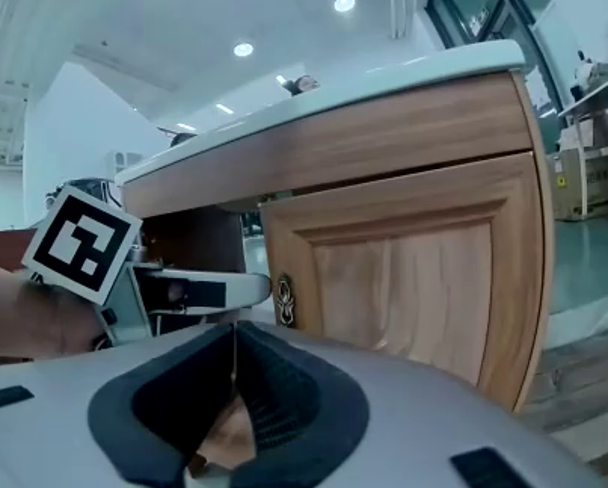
> How far is the surface at (168, 106) from me, looking through this camera? Use centimeters.
It's 615 centimetres away.
> Relative to the surface at (420, 50), how far back does the surface at (246, 80) sit? Use centimeters.
139 centimetres farther.
> the surface at (178, 94) further than 1000 centimetres from cam
Write 1 for yes and 0 for no.
0
> Please determine whether the surface at (279, 20) is closer to the camera than the surface at (97, 83). Write 1 for yes and 0 for no.
0
> Say the depth of the surface at (352, 94). Use centimeters.
Somewhere near 19 centimetres.
